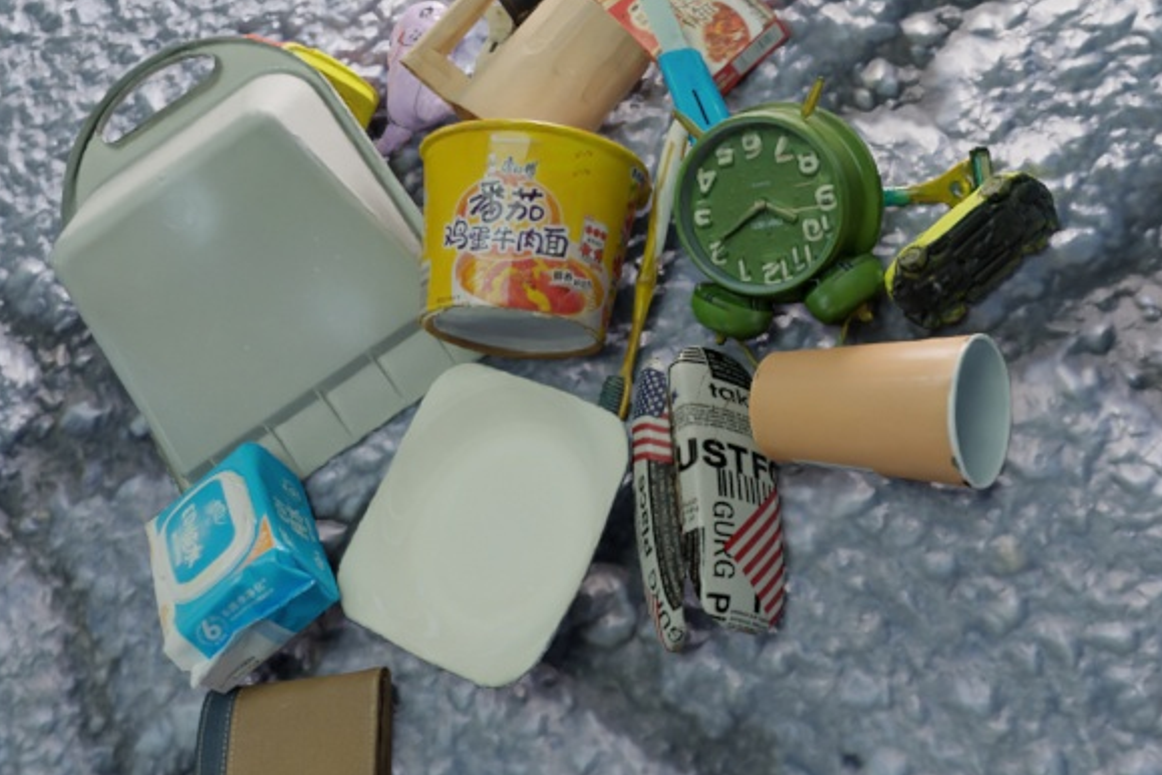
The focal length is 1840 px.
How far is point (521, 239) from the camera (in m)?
1.026
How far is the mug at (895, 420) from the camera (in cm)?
96.6
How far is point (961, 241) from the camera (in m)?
0.994
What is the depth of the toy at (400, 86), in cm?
125.1
